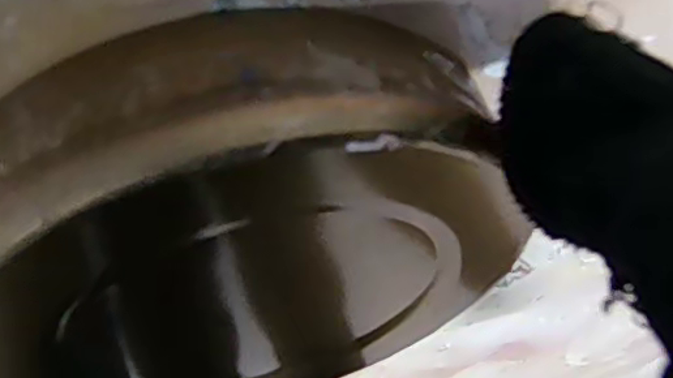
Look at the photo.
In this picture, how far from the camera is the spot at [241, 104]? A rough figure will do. About 0.07m.
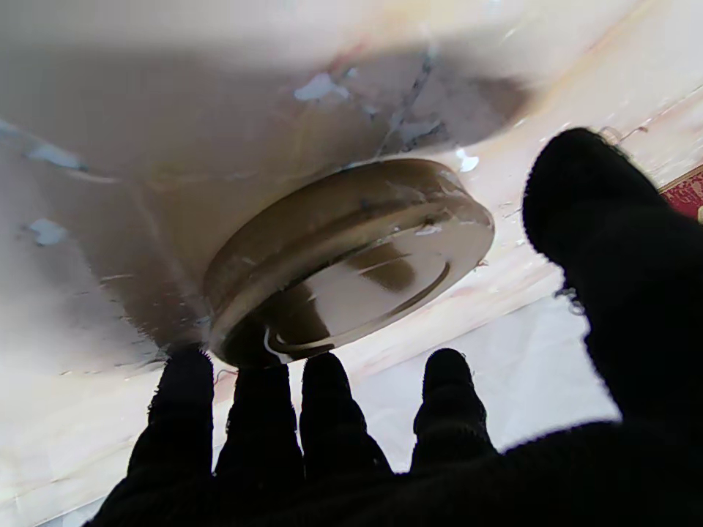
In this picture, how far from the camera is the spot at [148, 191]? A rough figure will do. About 0.07m.
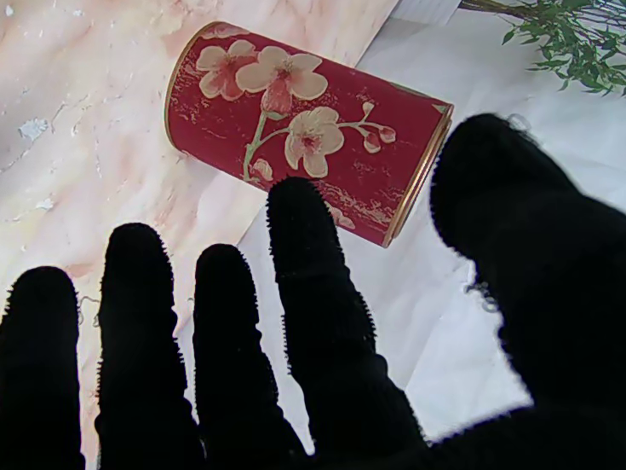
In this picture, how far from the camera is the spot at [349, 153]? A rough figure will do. About 0.28m.
